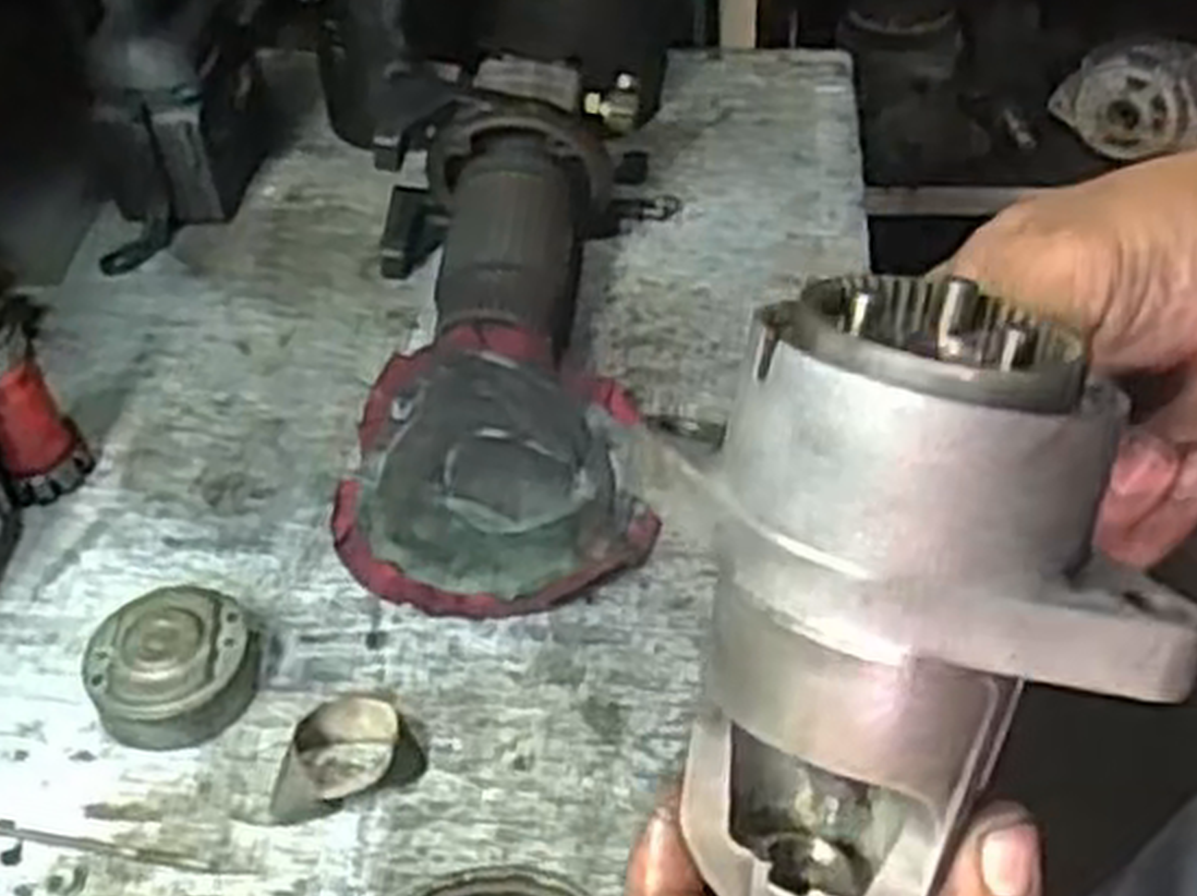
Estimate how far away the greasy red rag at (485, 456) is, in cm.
72.3
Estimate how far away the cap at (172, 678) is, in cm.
64.2
